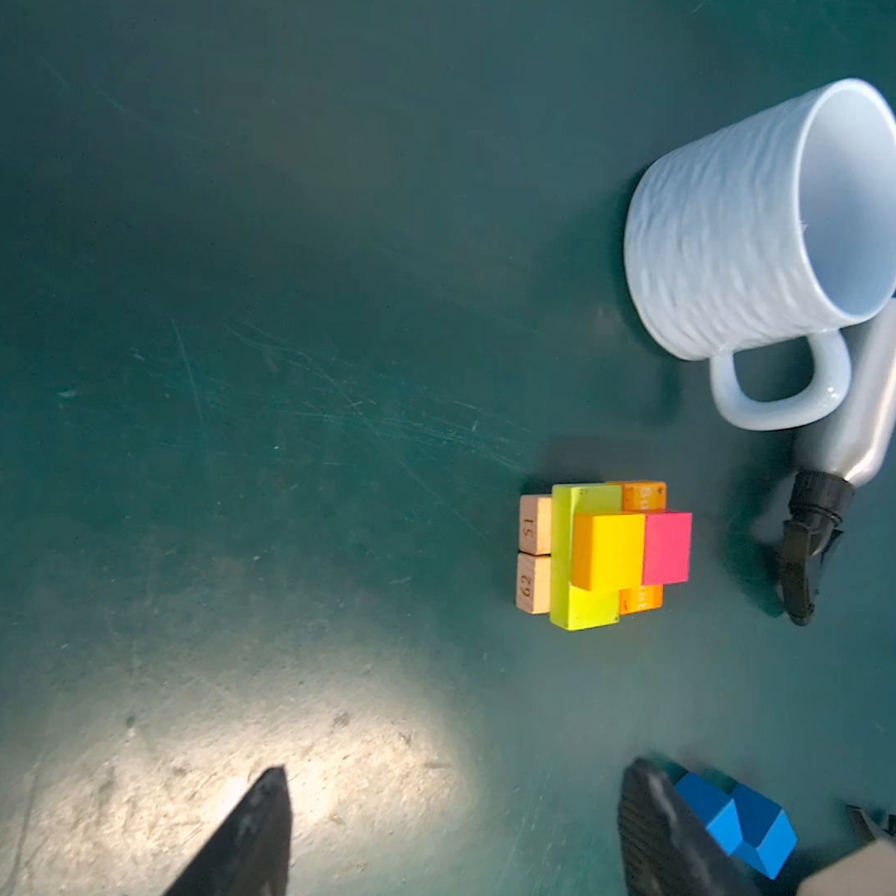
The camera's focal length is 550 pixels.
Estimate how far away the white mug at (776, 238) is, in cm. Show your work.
Real span: about 12.1 cm
Edges: (728, 127), (844, 395)
Apparent span = sqrt((844 - 728)^2 + (395 - 127)^2) = 292 px
Distance from the camera = focal length * real span / apparent span = 550 * 12.1 / 292 = 22.8 cm
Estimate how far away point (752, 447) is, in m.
0.343
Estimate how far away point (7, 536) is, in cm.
17.2
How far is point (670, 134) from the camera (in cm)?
29.3
